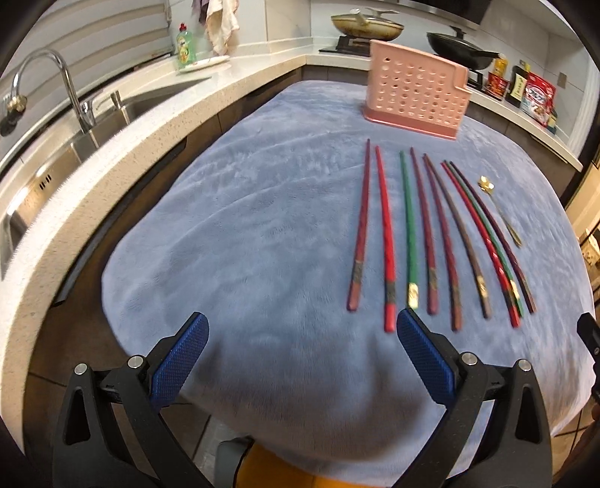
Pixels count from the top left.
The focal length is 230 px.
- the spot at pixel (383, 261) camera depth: 0.18m
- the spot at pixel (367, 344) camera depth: 0.14m
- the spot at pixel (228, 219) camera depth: 0.21m
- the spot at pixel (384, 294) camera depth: 0.16m
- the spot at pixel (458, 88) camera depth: 0.25m
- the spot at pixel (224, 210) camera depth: 0.21m
